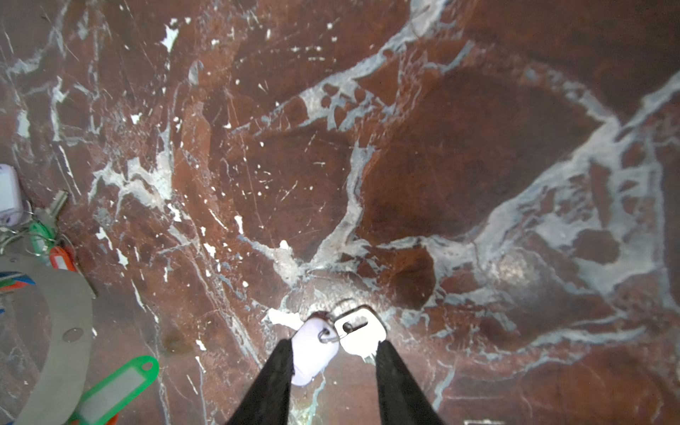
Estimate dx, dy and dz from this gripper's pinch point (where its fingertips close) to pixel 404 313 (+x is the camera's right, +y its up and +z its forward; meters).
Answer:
(0.036, 0.006, 0.021)

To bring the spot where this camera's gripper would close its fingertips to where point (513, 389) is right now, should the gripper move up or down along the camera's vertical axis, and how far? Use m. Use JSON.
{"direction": "down", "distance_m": 0.022}

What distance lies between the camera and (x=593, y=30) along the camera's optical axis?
7.9 cm

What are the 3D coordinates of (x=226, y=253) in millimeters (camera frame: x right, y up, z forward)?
(-62, -22, 142)

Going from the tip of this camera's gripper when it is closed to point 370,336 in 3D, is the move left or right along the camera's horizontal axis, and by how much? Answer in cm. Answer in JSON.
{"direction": "right", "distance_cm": 2.1}

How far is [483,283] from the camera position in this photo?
10.2cm

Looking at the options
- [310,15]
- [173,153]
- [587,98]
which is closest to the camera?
[587,98]

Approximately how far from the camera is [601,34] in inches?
3.08

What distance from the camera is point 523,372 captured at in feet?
0.339

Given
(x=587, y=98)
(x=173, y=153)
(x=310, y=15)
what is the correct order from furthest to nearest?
(x=173, y=153) → (x=310, y=15) → (x=587, y=98)

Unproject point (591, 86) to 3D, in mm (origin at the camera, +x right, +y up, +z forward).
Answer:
(88, 41, 81)

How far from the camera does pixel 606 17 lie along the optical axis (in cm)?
7.7

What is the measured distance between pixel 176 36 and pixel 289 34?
6.6cm

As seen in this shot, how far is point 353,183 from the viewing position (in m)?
0.112

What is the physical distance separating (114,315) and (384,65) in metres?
0.250

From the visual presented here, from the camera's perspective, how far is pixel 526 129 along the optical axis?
8.8 cm

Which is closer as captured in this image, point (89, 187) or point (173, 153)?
point (173, 153)

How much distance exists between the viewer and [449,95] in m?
0.094

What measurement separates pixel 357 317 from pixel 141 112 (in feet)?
0.549

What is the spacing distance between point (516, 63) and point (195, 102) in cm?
14.7

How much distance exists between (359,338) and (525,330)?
72 millimetres

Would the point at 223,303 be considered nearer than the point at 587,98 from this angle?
No

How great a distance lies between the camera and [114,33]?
0.455 ft

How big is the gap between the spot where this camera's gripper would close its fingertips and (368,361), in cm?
4.3

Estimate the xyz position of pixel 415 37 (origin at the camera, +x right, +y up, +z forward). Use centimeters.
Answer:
(3.3, 6.5, 9.4)

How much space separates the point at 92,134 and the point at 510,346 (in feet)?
0.866

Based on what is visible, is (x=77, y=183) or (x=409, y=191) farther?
(x=77, y=183)
